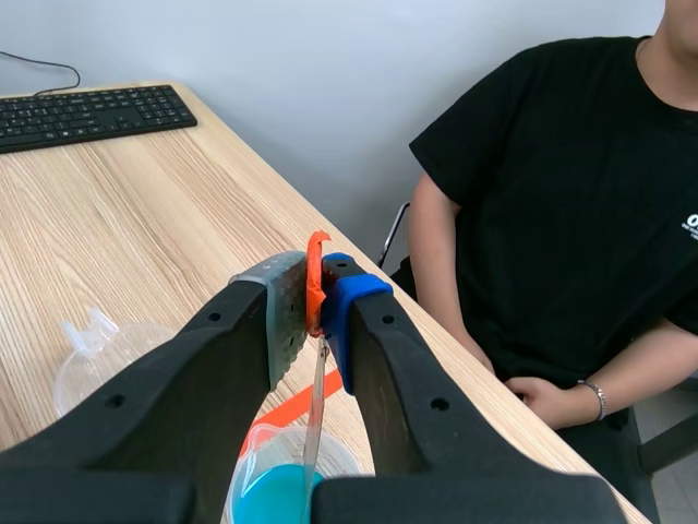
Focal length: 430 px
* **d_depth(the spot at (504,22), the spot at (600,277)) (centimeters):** 11.3
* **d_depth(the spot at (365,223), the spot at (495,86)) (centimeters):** 38.6
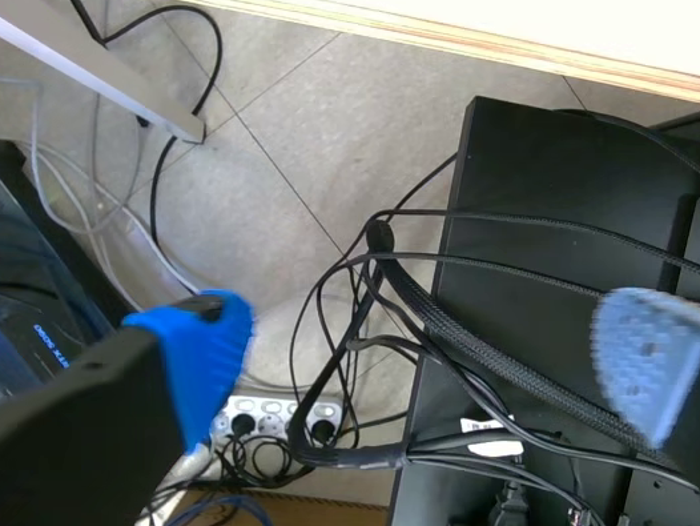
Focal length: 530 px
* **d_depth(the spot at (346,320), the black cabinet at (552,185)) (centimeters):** 50.7
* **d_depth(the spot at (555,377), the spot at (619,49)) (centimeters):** 24.2
